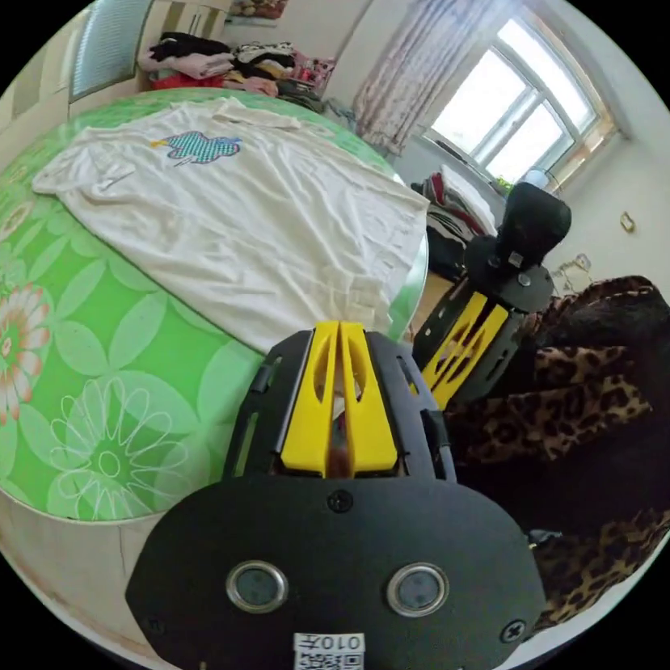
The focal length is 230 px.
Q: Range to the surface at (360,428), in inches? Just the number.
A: 2.8
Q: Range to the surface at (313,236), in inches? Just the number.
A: 9.7
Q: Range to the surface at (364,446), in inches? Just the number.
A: 2.6
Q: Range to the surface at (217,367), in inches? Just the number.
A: 5.9
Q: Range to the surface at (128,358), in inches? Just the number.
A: 4.7
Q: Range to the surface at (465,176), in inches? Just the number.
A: 71.2
